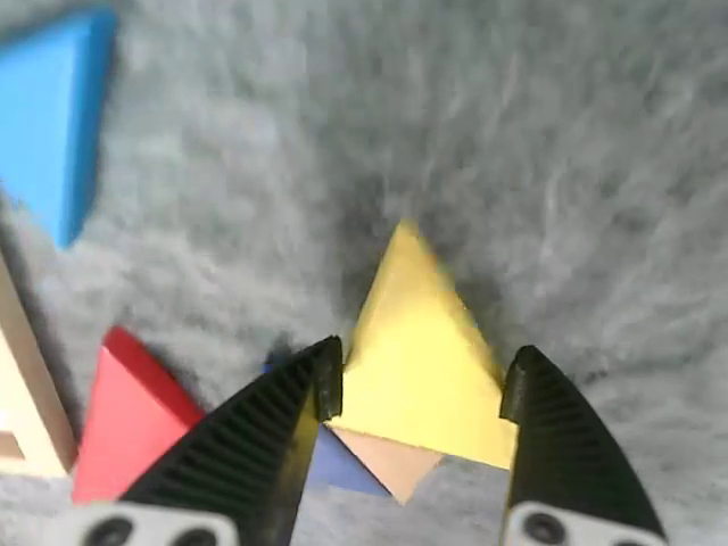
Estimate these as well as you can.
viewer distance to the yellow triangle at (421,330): 11.3 cm
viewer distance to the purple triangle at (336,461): 14.9 cm
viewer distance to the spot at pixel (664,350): 12.3 cm
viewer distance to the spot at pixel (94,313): 12.4 cm
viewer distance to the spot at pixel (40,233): 10.9 cm
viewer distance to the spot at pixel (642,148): 9.1 cm
